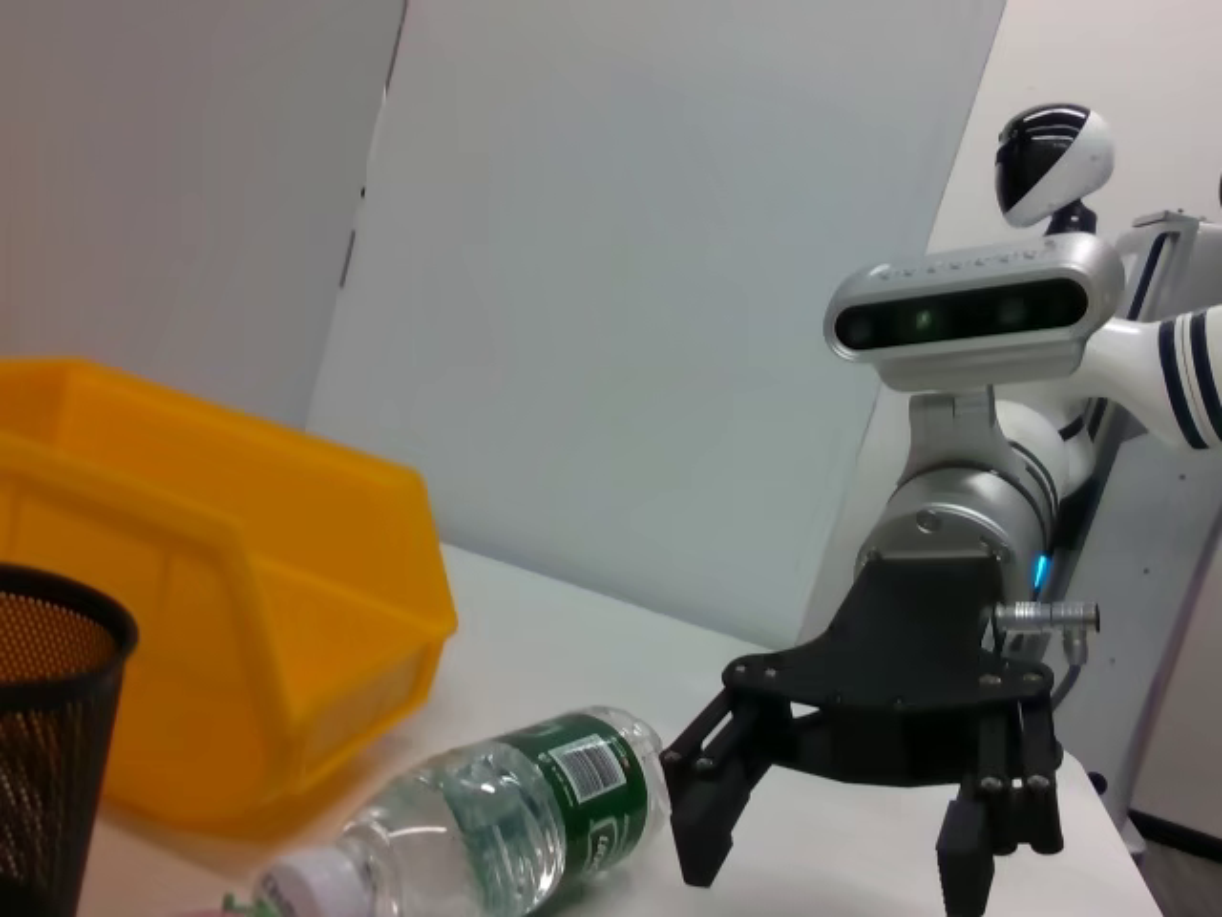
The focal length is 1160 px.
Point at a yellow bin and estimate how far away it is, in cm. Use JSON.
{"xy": [212, 633], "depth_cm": 39.0}
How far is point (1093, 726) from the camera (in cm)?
192.0
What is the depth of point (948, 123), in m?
0.771
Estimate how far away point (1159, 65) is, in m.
2.281
